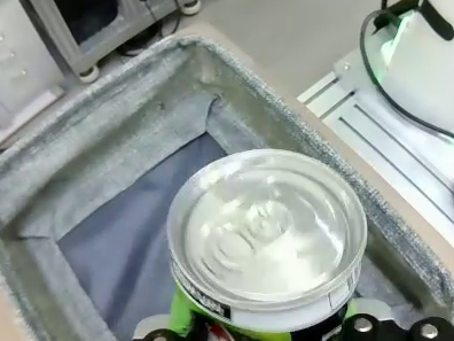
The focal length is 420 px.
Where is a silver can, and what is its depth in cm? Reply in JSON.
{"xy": [268, 226], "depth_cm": 11.3}
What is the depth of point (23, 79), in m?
1.402
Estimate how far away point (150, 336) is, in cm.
10.8
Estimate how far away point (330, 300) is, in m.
0.106
